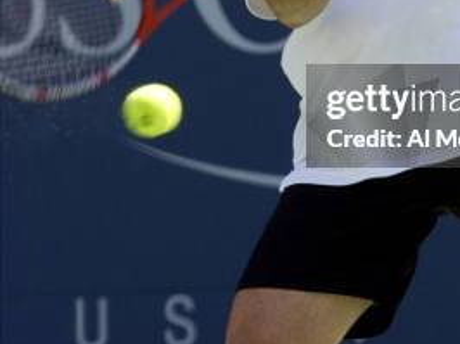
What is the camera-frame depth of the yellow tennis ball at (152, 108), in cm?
842.2
